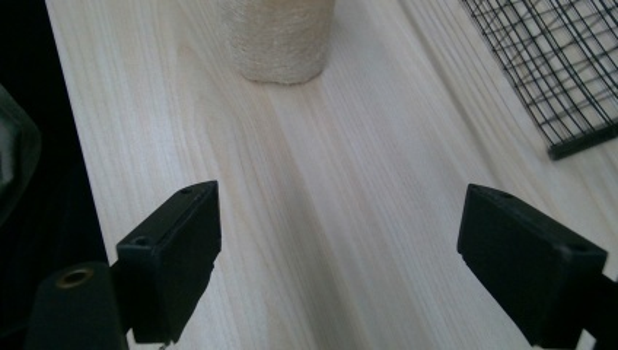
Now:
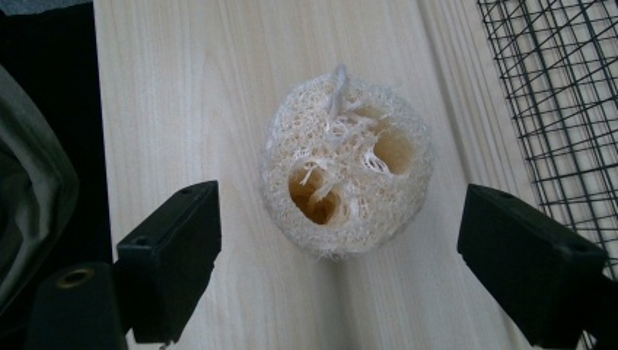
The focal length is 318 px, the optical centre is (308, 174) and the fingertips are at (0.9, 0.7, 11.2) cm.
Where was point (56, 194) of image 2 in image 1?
[17, 140]
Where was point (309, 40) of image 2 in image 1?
out of view
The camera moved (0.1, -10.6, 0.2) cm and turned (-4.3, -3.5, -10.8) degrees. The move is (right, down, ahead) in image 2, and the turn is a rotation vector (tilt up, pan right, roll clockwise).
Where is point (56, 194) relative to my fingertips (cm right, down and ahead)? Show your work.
Same point in image 1: (17, 140)
Lens distortion: small
Without the rotation = (17, 140) rotated by (4.3, 3.5, 10.8) degrees = (59, 68)
Shift in y = 68 - 194 = -126 px
Pixels from centre = 68 - 174 = -106 px
Depth = (focal length × move down - pixels from centre × move ahead) / shift = (318 × (-10.6) - (-106) × 0.2) / (-126) = (-3370.8 - (-21.2)) / (-126) = -3349.6 / (-126) = 26.6 cm
Right of the camera ≈ -21.4 cm
Down from the camera ≈ 1.7 cm
From the fingertips = (right, down, depth) - fingertips = (-21.4, 1.7, 26.6) - (0.9, 0.7, 11.2) = (-22.3, 1.0, 15.4) cm
Between the fingers? no
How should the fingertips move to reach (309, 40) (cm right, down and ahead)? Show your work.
Same point in image 1: out of view, so can't triangulate
Depth by eye ≈ 20.0 cm
Right of the camera = (x - centre x) × depth / focal length = (309 - 308) × 20.0 / 318 = 0.1 cm
Down from the camera = (y - centre y) × depth / focal length = (40 - 174) × 20.0 / 318 = -8.4 cm
From the fingertips = (right, down, depth) - fingertips = (0.1, -8.4, 20.0) - (0.9, 0.7, 11.2) = (-0.8, -9.1, 8.8) cm
Between the fingers? no
